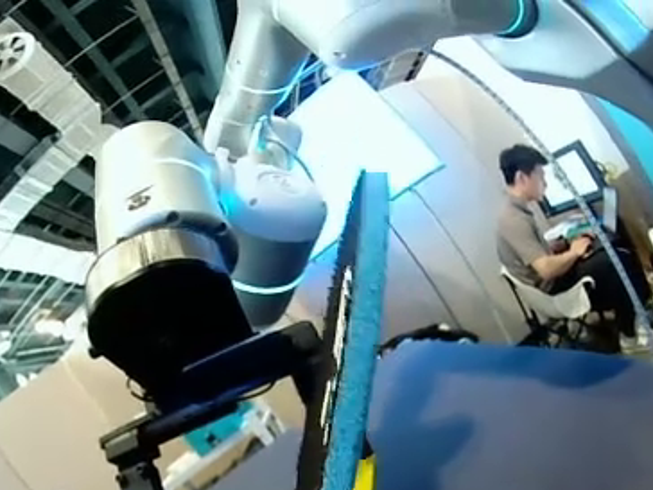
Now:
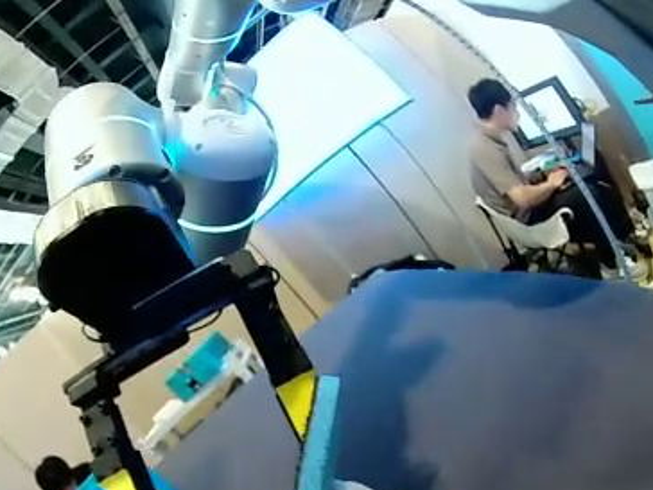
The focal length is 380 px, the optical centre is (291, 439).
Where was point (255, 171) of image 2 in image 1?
[307, 234]
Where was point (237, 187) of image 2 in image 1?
[286, 248]
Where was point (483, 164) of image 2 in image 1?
[509, 234]
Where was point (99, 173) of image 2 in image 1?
[156, 217]
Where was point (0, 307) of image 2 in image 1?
[25, 337]
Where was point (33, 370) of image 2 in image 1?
[50, 404]
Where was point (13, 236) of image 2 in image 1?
[44, 267]
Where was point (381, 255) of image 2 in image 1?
[407, 323]
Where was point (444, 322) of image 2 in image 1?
[475, 399]
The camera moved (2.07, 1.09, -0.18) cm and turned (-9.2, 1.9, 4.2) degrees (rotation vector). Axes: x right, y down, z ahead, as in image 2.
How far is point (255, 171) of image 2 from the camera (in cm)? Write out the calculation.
In image 1: (307, 234)
Lens distortion: too large to triangulate
Estimated depth ≈ 27.0 cm
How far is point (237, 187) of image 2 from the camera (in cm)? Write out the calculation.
In image 1: (286, 248)
Lens distortion: too large to triangulate
Estimated depth ≈ 27.8 cm
